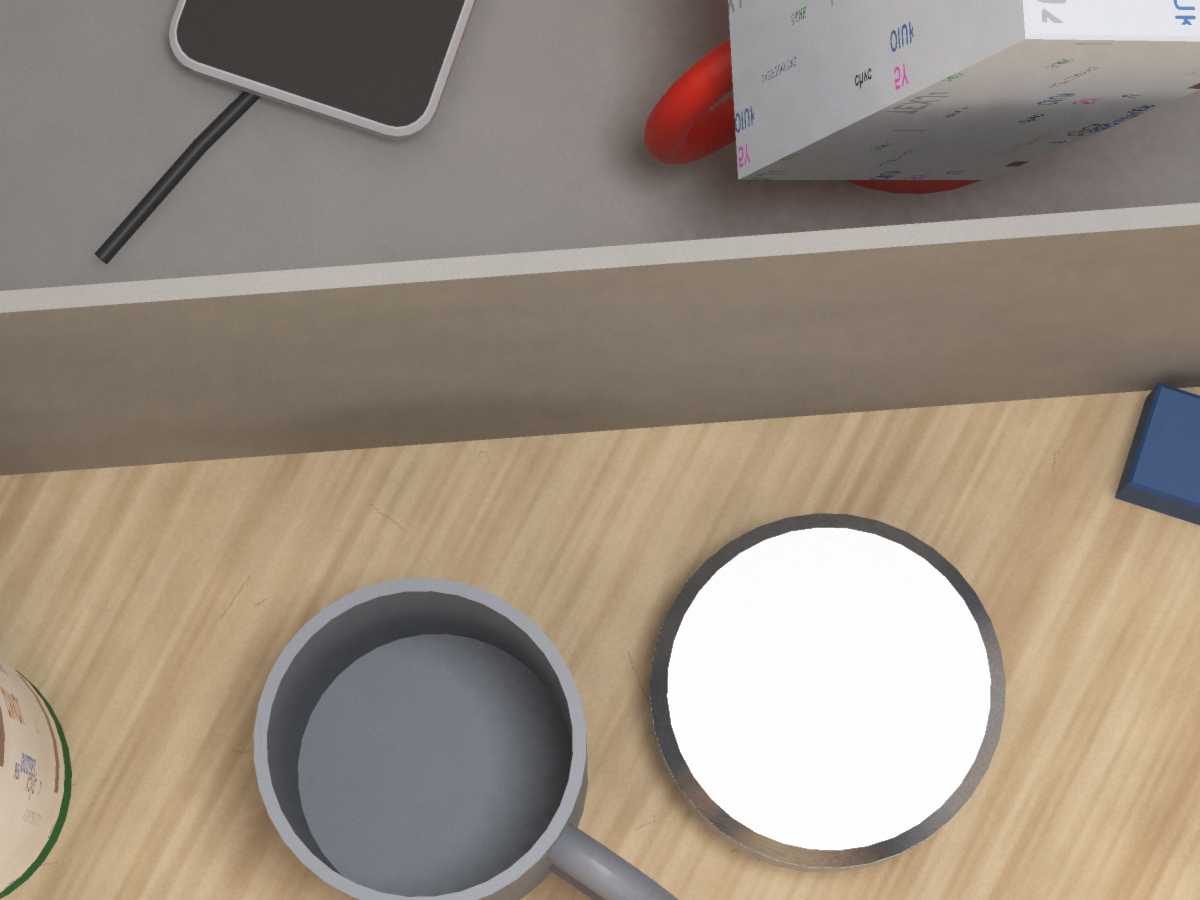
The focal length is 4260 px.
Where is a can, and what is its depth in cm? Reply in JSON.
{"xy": [826, 692], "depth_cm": 101.3}
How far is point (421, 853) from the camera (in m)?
1.04
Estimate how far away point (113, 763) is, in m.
1.05
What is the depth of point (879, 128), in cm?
87.7
